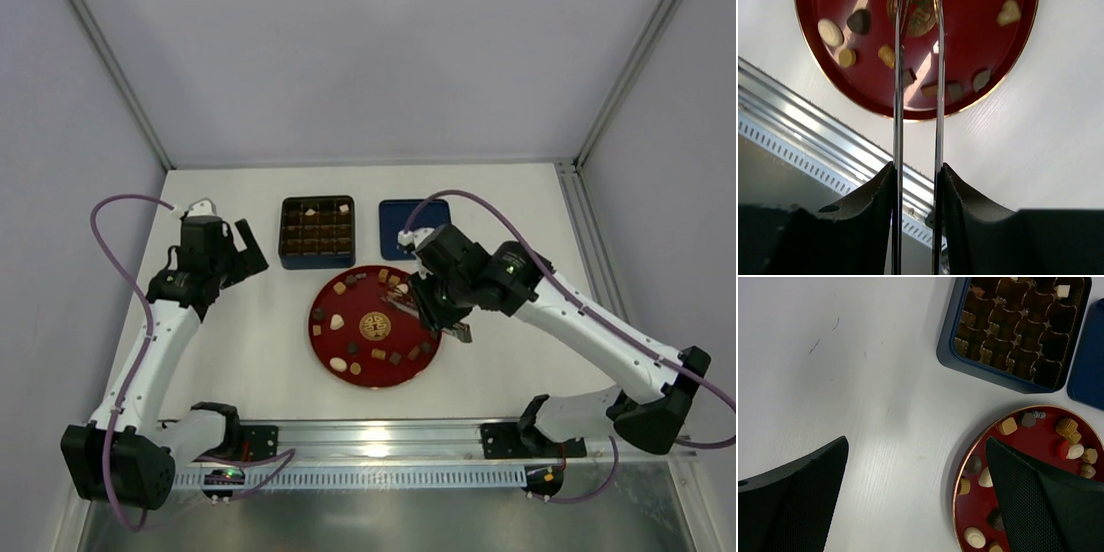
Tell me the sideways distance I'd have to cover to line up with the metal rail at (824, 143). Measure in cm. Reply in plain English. Approximately 17 centimetres left.
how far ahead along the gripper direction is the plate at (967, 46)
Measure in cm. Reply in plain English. I'd say 21 centimetres.
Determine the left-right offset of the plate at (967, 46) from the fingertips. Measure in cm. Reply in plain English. 6 centimetres right or so.
